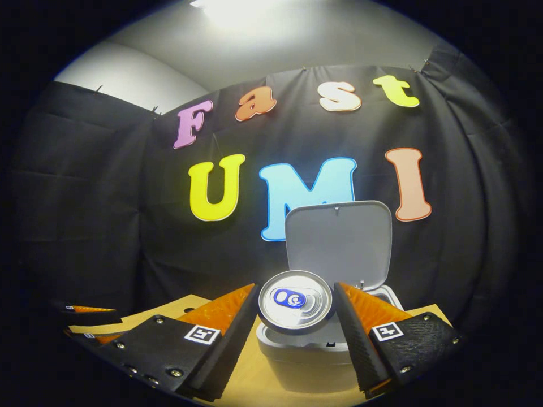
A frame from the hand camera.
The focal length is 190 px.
Operator: Would you say the spot at pixel (374, 206) sits under 10 cm away from the camera?
(A) No (B) Yes
Robot: (A)
Operator: Please determine whether the spot at pixel (276, 143) is closer to the camera than the spot at pixel (367, 168).
(A) Yes (B) No
Robot: (B)
Operator: what depth is the spot at pixel (220, 247) at
(A) 68.3 cm (B) 131.0 cm (C) 251.0 cm (D) 35.6 cm
Robot: (A)
Operator: Which would the camera see as farther away: the spot at pixel (190, 256) or the spot at pixel (423, 150)?
(A) the spot at pixel (423, 150) (B) the spot at pixel (190, 256)
Robot: (B)
